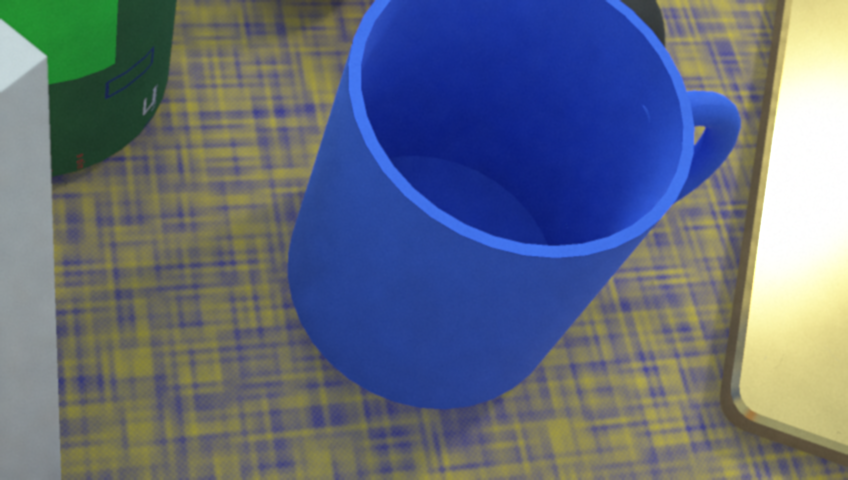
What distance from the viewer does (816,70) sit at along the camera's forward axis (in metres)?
0.465

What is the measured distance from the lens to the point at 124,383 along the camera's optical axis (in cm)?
36.0

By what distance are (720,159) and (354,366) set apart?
12.4 cm

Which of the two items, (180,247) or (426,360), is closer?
(426,360)

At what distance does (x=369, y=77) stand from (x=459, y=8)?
0.031 metres

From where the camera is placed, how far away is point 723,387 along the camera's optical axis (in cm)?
40.2

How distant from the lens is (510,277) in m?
0.301

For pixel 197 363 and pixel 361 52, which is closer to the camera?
pixel 361 52

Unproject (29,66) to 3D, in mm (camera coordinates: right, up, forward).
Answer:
(-46, 20, 146)

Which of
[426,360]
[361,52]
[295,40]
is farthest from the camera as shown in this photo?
[295,40]

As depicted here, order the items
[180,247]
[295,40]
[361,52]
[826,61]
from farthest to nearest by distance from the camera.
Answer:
1. [826,61]
2. [295,40]
3. [180,247]
4. [361,52]

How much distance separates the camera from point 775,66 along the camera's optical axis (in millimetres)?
465

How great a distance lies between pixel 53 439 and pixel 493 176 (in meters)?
0.194

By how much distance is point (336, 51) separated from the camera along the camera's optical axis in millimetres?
432

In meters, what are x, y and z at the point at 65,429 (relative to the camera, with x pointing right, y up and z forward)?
(-0.100, -0.053, 0.349)

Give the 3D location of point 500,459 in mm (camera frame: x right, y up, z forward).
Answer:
(23, -66, 376)

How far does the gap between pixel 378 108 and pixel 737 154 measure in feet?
0.486

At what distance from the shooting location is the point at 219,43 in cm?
42.2

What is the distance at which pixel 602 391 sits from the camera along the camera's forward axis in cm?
39.5

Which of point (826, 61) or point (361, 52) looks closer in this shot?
point (361, 52)

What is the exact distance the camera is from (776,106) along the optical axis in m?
0.453

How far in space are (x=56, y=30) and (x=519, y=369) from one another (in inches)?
6.24

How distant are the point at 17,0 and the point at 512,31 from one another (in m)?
0.134
